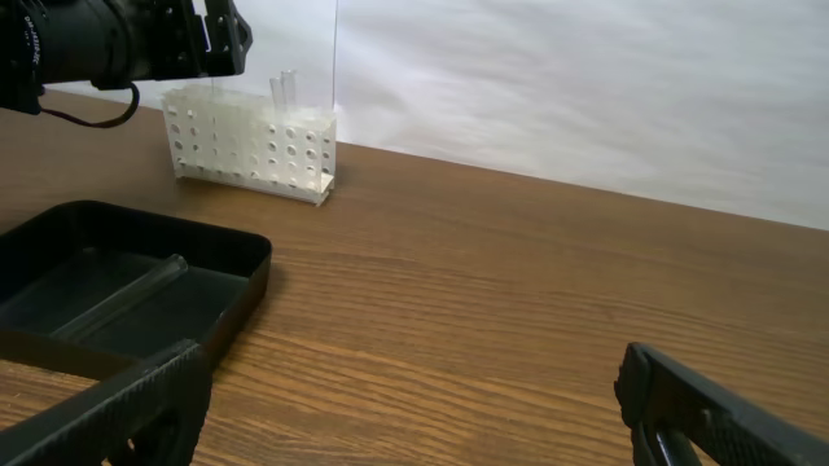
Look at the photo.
Estimate how much forward motion is left before the fingertips draw even with the tray at x=246, y=253.
It's 22.7 cm.

For the tray at x=246, y=253, what's the left/right correction for the gripper?
It comes to 14.2 cm left.

